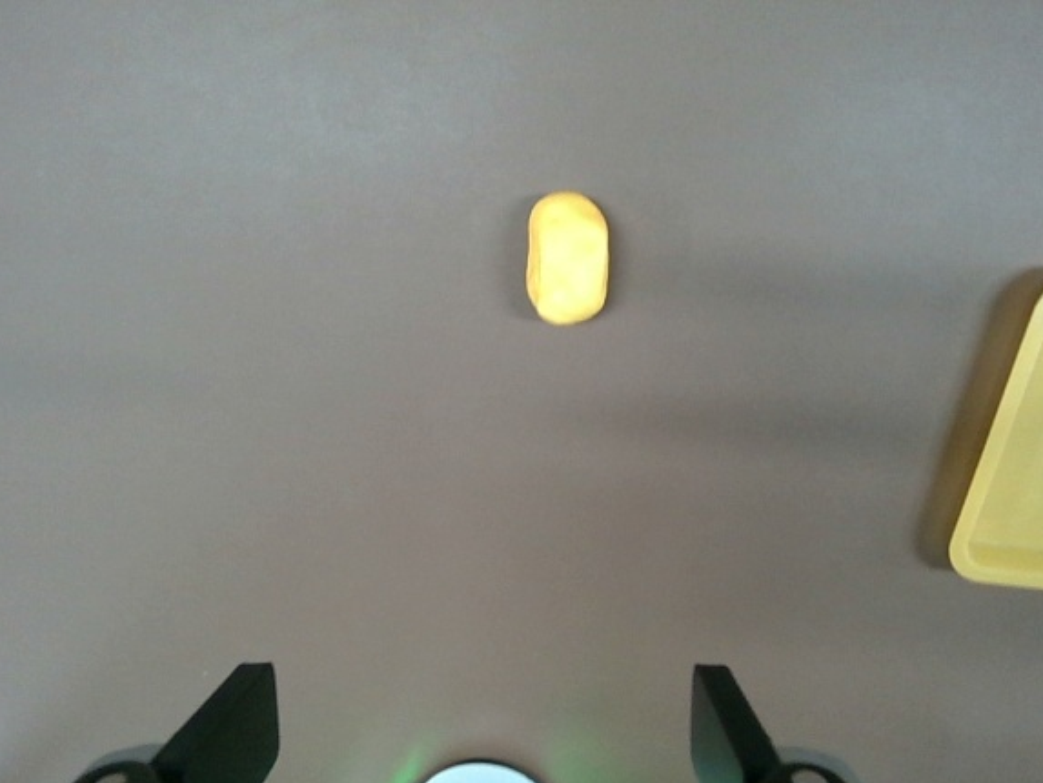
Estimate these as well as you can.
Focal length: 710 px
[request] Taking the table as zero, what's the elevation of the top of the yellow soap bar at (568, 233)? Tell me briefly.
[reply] Its top is 4.5 centimetres up.
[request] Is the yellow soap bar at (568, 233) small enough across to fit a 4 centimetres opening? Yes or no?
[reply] no
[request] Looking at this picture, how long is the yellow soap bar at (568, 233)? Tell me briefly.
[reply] About 9.2 centimetres, I think.
